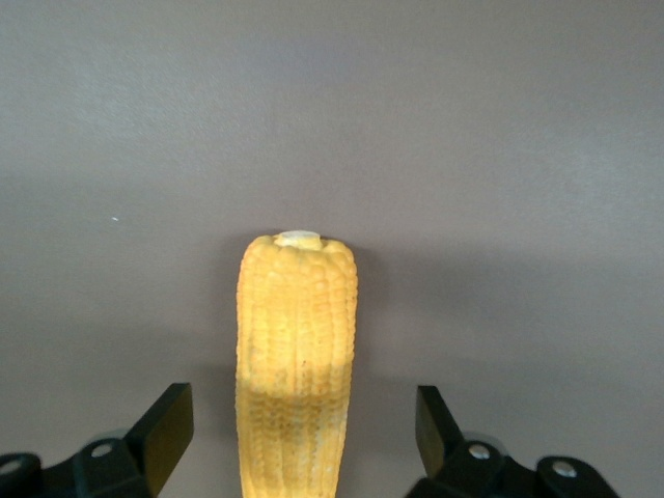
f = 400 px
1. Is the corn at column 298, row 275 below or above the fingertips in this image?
Above.
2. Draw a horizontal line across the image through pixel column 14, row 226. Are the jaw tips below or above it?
Below.
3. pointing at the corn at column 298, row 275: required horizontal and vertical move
Left: 0.1 in and up: 2.0 in.
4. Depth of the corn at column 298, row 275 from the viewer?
6.2 in.
